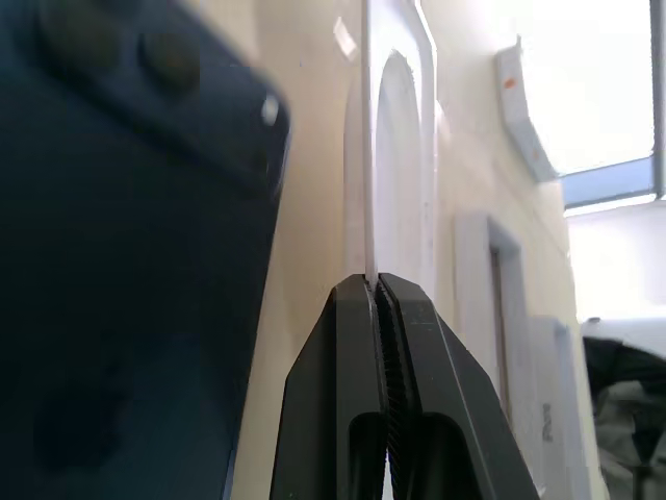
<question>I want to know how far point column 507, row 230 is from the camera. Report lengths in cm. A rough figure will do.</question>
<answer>33 cm</answer>
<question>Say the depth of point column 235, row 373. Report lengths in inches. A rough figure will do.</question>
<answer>4 in</answer>
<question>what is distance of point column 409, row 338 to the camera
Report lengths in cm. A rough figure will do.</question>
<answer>7 cm</answer>
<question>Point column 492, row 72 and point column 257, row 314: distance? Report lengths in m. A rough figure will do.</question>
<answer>0.37 m</answer>
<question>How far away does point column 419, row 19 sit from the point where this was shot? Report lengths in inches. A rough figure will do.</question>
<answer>7 in</answer>
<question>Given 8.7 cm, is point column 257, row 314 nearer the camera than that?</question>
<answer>no</answer>
